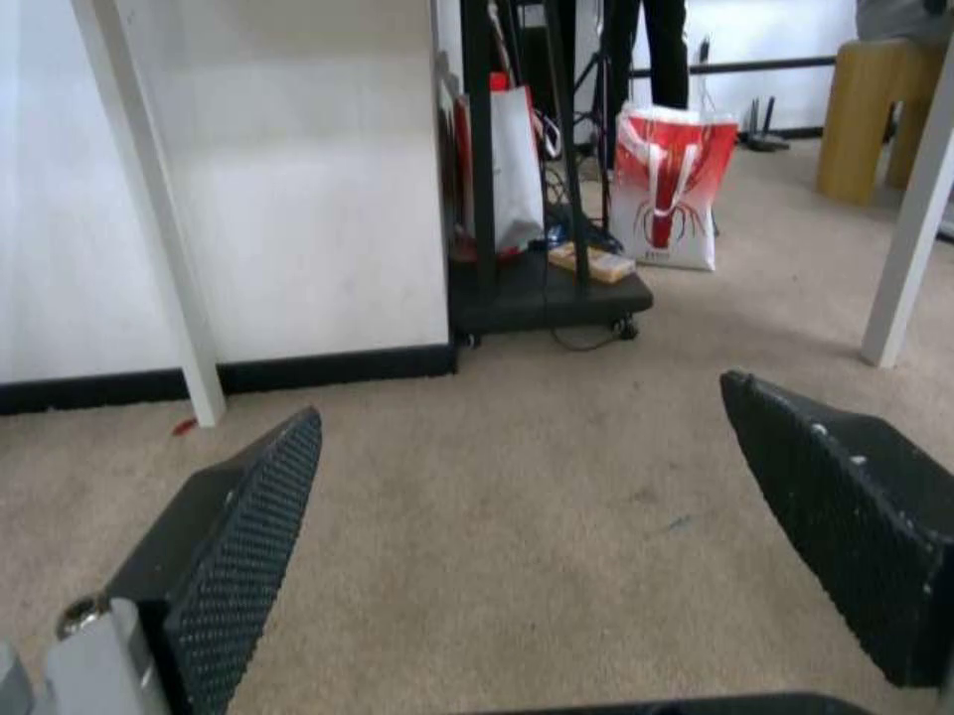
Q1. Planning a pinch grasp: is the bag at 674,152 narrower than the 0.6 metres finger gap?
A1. yep

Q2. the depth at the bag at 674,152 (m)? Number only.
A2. 1.21

